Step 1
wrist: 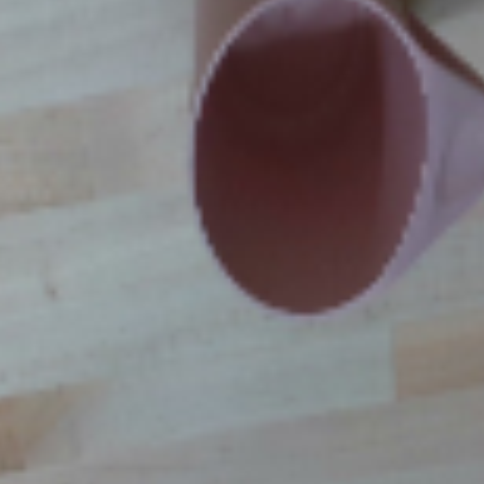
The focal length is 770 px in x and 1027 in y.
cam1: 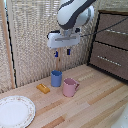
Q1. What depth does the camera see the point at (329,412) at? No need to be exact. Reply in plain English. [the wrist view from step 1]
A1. The camera is 384 mm from the point at (329,412).

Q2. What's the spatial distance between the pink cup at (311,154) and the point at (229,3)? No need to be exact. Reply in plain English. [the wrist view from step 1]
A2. 81 mm

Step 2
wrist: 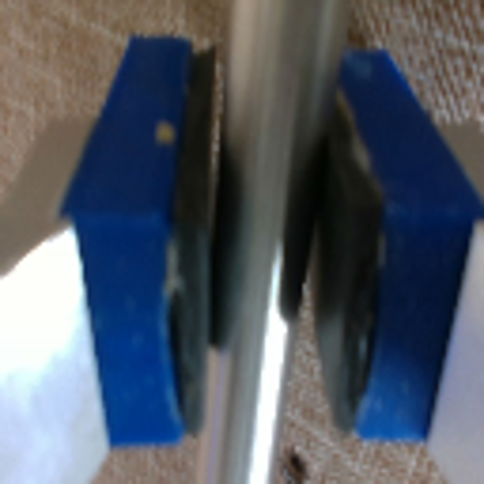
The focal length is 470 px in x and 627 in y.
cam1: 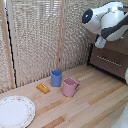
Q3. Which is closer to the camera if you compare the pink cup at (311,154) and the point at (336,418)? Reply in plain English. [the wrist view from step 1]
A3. The pink cup at (311,154) is the nearer one.

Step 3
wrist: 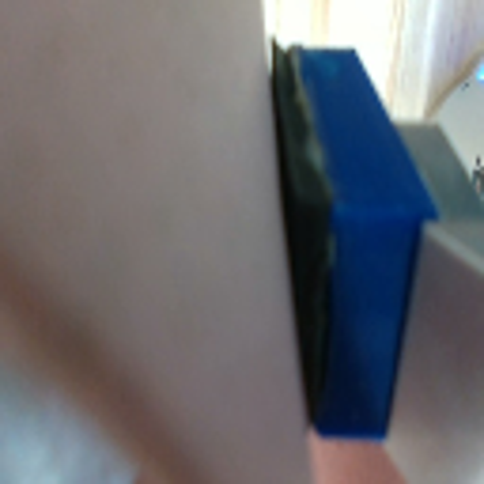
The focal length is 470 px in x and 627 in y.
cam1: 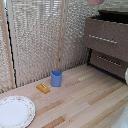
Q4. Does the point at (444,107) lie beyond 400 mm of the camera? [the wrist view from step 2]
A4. No.

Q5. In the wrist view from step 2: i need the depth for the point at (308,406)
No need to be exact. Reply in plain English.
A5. Roughly 210 mm from the viewpoint.

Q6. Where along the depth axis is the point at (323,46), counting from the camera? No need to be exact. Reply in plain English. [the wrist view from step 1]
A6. Estimated at 312 mm.

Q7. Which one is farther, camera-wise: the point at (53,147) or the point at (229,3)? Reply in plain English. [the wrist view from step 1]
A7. The point at (53,147) is deeper.

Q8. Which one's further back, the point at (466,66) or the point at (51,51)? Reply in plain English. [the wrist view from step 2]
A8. The farther one is the point at (51,51).

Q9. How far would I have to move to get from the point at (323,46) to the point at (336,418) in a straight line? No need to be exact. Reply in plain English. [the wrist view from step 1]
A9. It's about 145 mm.

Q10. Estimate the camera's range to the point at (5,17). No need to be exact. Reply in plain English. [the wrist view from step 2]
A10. I'd say 206 mm.

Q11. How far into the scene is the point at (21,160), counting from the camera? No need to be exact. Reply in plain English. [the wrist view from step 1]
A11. I'd say 324 mm.

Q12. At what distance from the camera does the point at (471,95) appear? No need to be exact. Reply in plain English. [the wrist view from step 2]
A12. Its depth is about 141 mm.

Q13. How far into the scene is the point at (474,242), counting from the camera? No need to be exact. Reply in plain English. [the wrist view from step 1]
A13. That's 352 mm.

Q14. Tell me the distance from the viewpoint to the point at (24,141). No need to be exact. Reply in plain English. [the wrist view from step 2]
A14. The camera is 229 mm from the point at (24,141).

